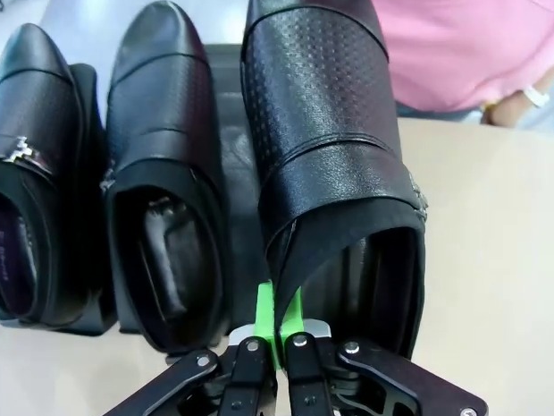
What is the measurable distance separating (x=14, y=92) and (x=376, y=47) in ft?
0.849

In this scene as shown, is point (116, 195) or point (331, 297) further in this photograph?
point (116, 195)

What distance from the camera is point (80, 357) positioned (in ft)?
0.977

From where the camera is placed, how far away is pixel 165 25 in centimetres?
22.1

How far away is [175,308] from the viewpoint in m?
0.197

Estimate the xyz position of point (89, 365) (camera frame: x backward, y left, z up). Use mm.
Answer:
(-297, 213, -179)

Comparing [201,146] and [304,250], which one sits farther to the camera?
[201,146]

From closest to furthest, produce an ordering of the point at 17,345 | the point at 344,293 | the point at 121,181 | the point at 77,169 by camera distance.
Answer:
the point at 344,293, the point at 121,181, the point at 77,169, the point at 17,345

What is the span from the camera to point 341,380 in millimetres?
94

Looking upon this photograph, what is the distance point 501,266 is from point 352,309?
0.366 m

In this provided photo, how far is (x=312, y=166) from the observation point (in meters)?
0.108

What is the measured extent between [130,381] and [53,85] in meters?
0.307

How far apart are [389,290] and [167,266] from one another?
0.139m

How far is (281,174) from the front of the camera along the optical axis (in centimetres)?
11.4

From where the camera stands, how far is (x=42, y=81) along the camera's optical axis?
7.91 inches

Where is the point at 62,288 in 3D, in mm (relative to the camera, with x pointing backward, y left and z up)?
(-187, 148, -55)

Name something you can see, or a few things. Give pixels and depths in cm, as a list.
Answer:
- perforated shoe (332,163): 10.7 cm

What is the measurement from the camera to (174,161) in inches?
6.69
